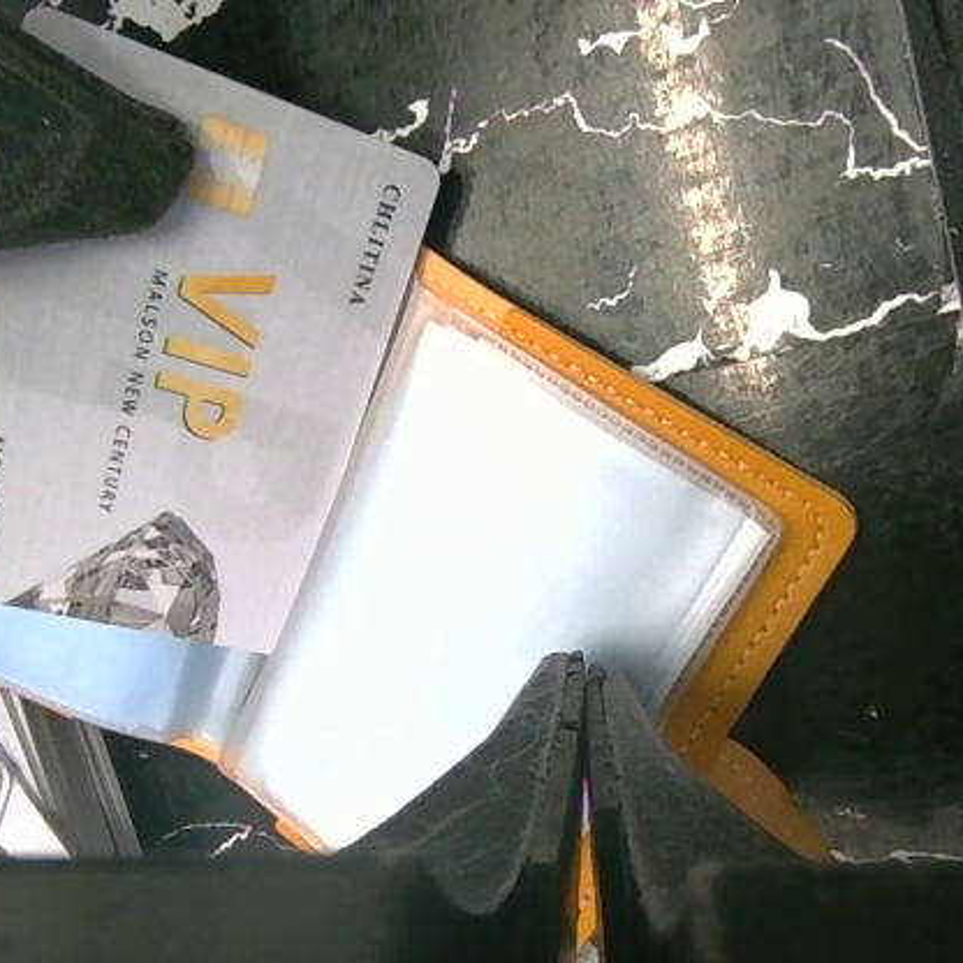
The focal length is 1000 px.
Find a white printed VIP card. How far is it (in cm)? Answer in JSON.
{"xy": [177, 346], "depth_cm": 14.3}
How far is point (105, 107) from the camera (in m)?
0.122
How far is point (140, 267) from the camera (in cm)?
13.8
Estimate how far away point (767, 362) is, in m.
0.137
